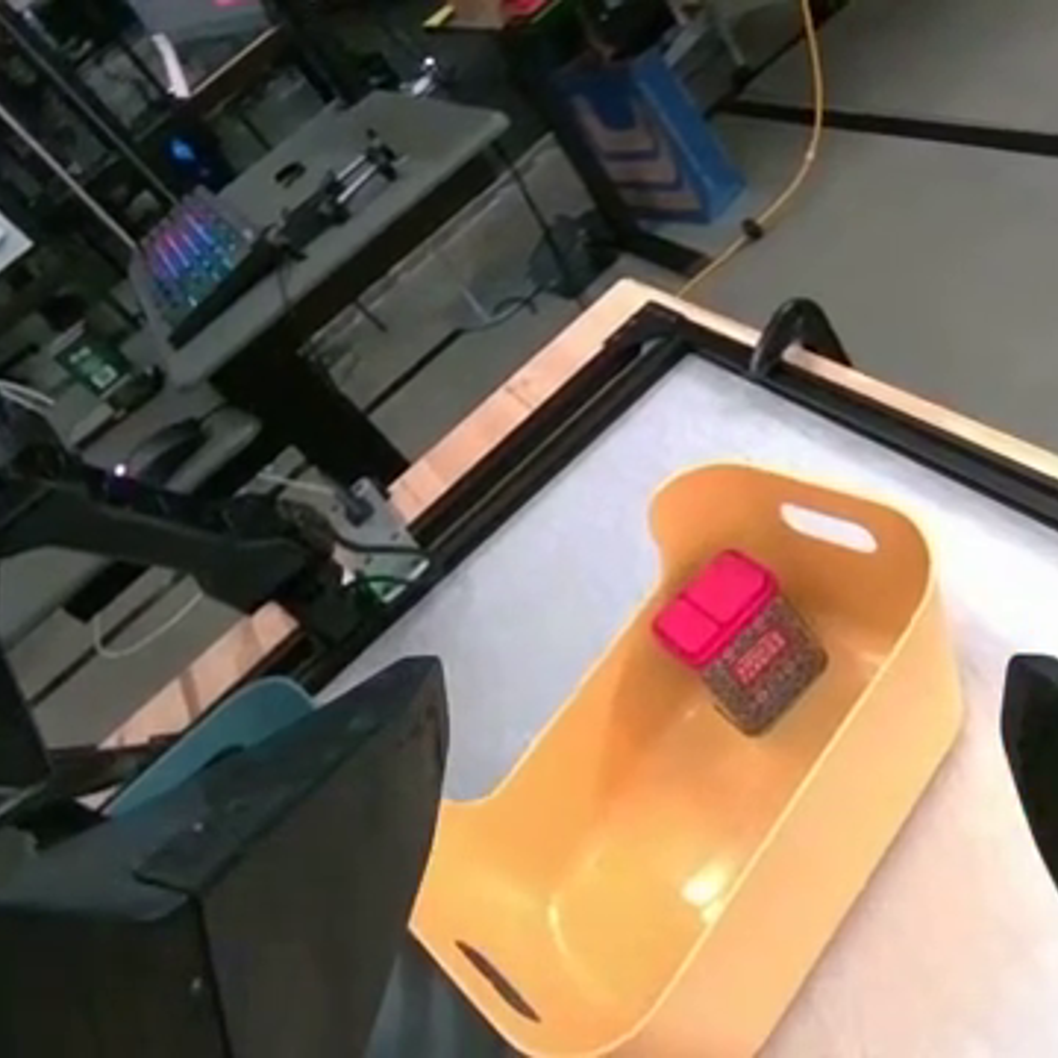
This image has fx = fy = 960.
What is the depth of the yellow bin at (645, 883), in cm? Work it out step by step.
Actual size ~ 18.1 cm
Edge pixels: (575, 696), (866, 880)
Size in the image = sqrt((866 - 575)**2 + (880 - 696)**2) = 344 px
Depth = focal length * actual size / size in the image = 960 * 18.1 / 344 = 50.5 cm
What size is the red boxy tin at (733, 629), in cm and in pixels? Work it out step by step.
Actual size ~ 8.9 cm
Edge pixels: (688, 584), (798, 694)
Size in the image = sqrt((798 - 688)**2 + (694 - 584)**2) = 156 px
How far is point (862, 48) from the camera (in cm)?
300.6
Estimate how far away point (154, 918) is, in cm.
5.5
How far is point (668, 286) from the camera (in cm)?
263.8
